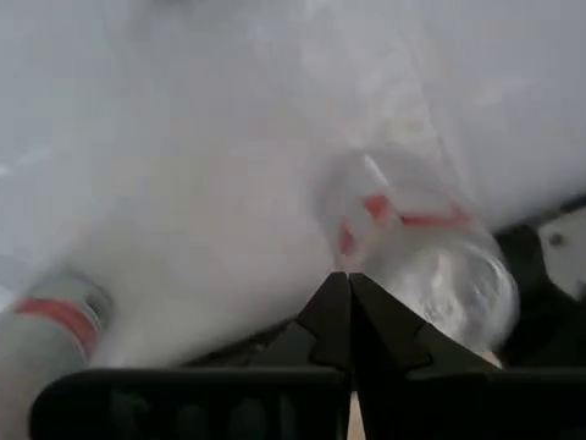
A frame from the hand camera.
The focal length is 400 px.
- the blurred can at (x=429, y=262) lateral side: Right
